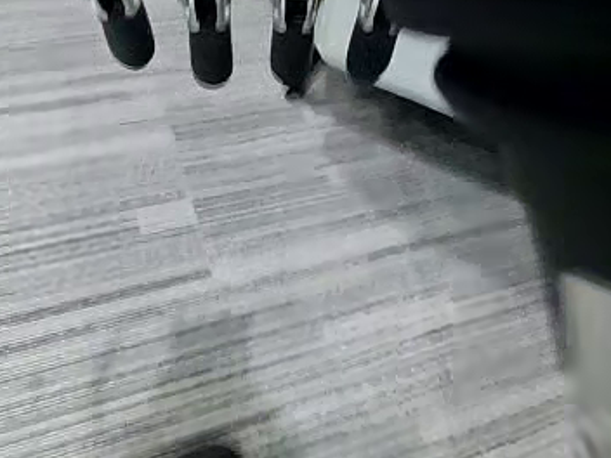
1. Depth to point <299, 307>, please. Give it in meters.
0.65
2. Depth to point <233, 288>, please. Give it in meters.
0.64
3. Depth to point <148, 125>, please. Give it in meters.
0.70
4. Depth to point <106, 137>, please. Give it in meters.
0.68
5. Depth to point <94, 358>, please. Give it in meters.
0.58
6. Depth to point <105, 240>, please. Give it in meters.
0.63
